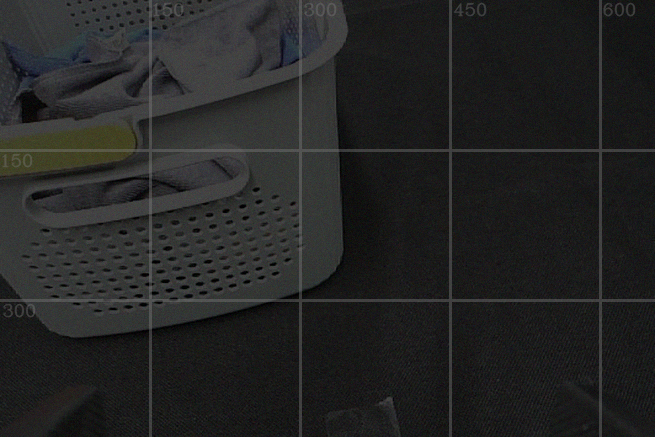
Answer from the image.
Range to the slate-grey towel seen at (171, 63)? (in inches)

Looking through the camera, the slate-grey towel seen at (171, 63) is about 18.9 inches away.

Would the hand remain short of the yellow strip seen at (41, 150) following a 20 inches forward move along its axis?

nope

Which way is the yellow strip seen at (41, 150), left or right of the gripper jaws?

In the photo, the yellow strip seen at (41, 150) is found to the left of the gripper.

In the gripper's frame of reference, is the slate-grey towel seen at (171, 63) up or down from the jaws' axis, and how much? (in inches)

The TCP, moving up or down in the tool frame to center on the slate-grey towel seen at (171, 63), needs to go 2.1 inches up.

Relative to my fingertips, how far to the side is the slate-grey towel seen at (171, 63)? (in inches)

The side offset from the fingertips to the slate-grey towel seen at (171, 63) works out to 4.6 inches to the left.

